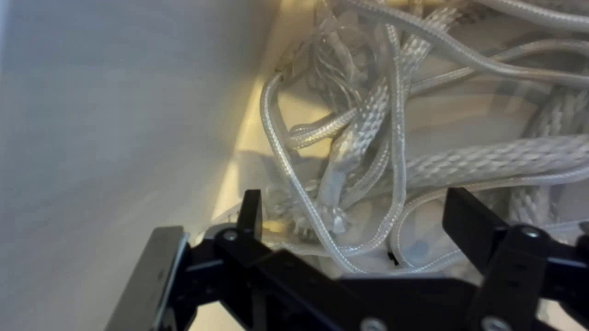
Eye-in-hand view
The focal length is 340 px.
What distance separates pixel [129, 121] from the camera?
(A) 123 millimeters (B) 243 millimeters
(A)
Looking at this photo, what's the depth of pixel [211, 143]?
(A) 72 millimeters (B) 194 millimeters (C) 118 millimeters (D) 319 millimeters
(B)
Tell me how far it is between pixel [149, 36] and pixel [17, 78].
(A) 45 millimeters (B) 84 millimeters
(A)
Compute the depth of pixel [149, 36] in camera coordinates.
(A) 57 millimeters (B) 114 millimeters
(B)
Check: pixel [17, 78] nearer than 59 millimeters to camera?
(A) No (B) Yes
(A)
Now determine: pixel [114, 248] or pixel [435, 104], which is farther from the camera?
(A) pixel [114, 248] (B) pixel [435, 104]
(B)
